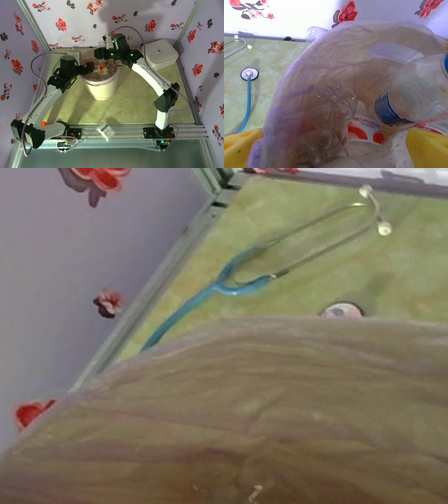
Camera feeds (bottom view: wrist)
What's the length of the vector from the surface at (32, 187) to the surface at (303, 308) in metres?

0.322 m

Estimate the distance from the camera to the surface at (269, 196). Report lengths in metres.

0.680 m

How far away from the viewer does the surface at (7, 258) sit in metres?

0.611 m

